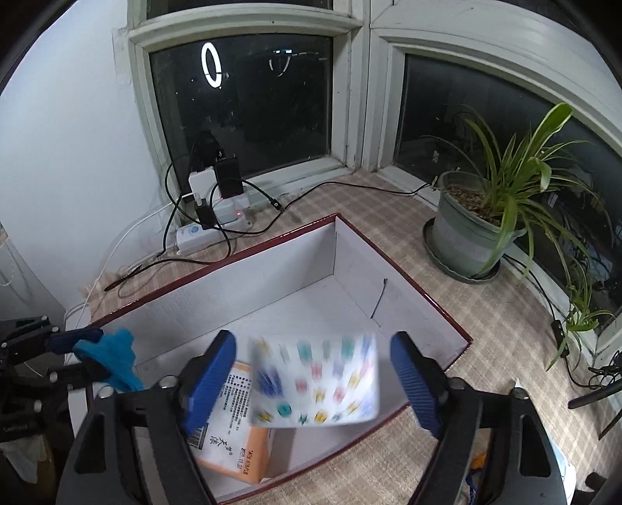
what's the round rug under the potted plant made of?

it's not a rug, it's a saucer

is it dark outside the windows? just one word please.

yes

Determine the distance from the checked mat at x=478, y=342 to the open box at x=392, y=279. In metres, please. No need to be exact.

0.17 meters

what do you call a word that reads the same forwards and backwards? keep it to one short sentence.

it's called a palindrome.

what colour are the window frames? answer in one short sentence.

the window frames are white.

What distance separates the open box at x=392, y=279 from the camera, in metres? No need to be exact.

0.22 meters

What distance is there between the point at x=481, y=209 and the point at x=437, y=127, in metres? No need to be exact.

0.22 meters

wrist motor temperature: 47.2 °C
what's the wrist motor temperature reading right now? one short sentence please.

the wrist motor is at 47.2 °c.

